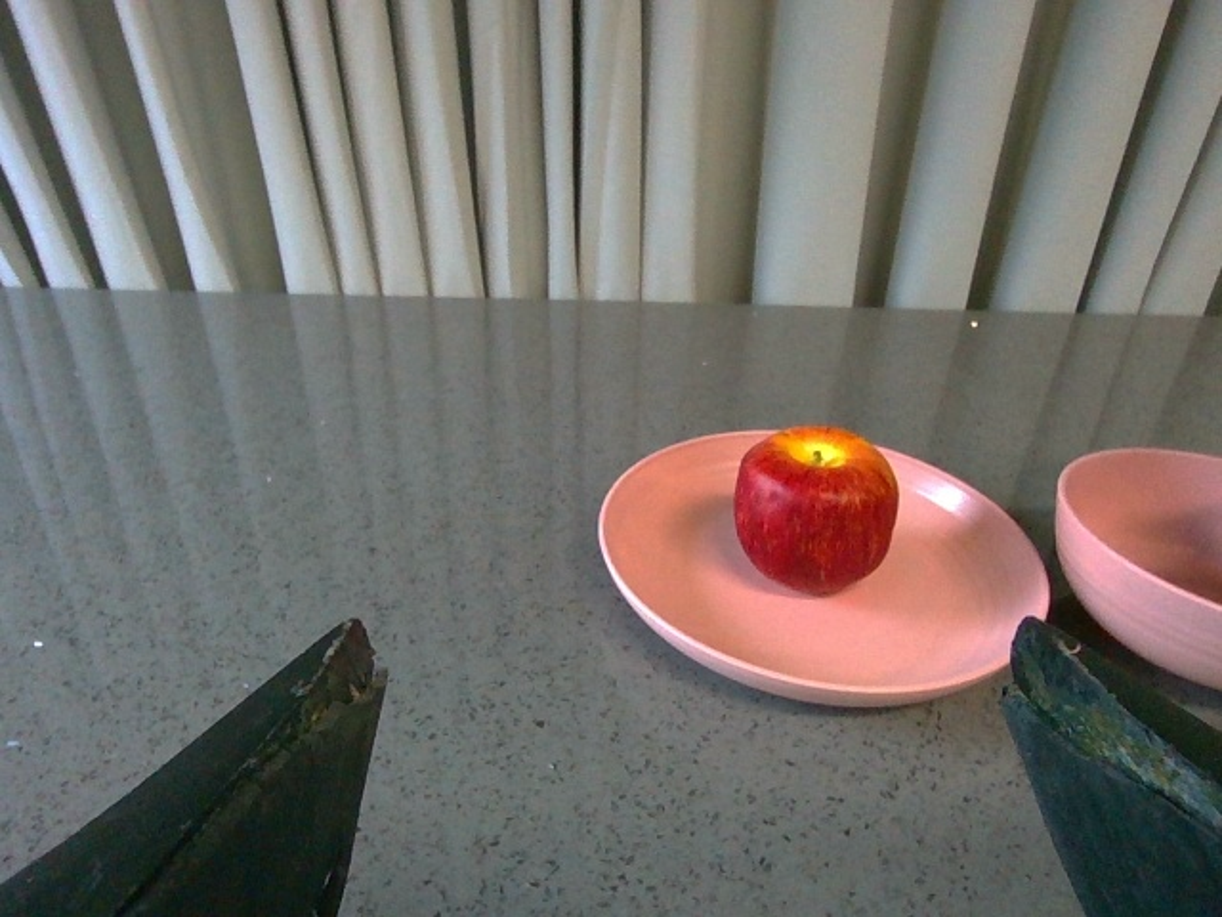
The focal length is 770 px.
The span of the apple from edge to edge is 6.8 cm.
The distance from the camera to the apple is 30.9 cm.
